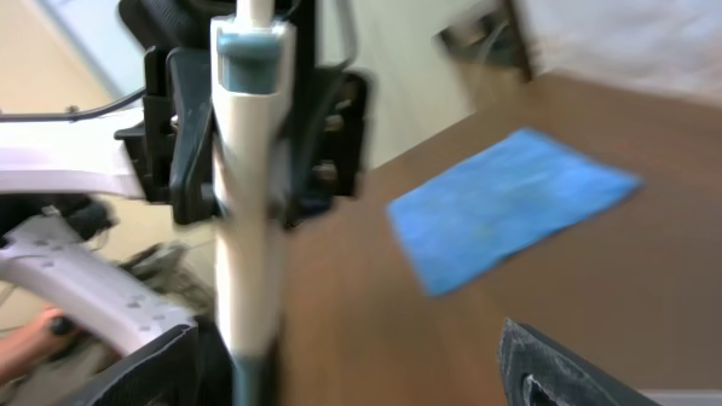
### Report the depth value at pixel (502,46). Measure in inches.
48.0 inches.

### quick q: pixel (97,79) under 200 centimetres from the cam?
Yes.

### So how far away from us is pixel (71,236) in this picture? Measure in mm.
391 millimetres.

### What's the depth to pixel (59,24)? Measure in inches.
51.6 inches.

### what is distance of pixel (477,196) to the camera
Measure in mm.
685 millimetres.

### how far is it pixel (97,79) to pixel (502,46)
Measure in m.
1.386 metres.

